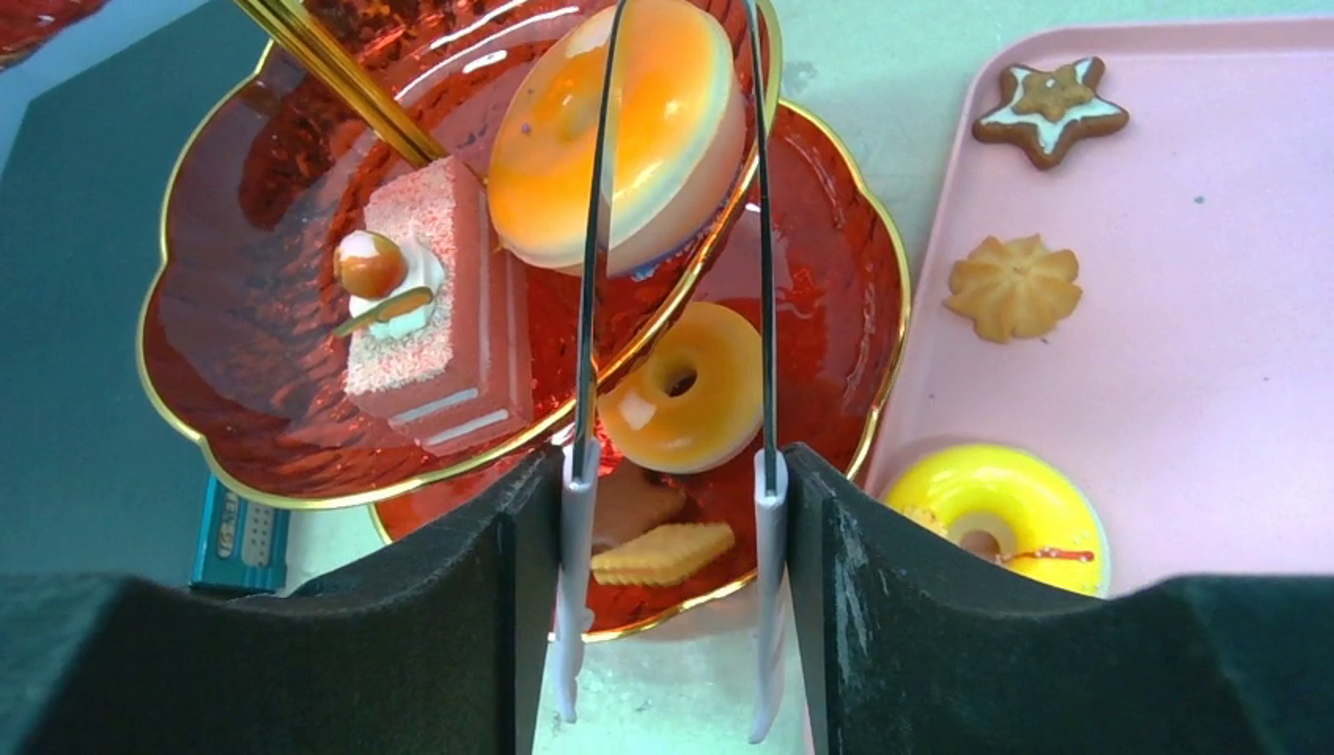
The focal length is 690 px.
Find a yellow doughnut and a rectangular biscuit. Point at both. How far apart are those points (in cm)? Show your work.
Yellow doughnut: pixel (996, 511), depth ≈ 20.3 cm
Rectangular biscuit: pixel (663, 551), depth ≈ 23.4 cm
Gap in the image plane ≈ 10.2 cm
Depth gap = 23.4 − 20.3 = 3.1 cm
Total distance = √(gap in the image plane² + depth gap²) = √(10.2² + 3.1²) = 10.7 cm
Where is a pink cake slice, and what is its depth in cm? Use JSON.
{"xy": [433, 307], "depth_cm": 14.4}
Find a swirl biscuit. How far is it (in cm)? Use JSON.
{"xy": [1015, 288], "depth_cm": 23.9}
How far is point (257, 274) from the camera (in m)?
0.204
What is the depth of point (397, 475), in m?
0.144
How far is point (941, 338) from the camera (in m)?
0.252
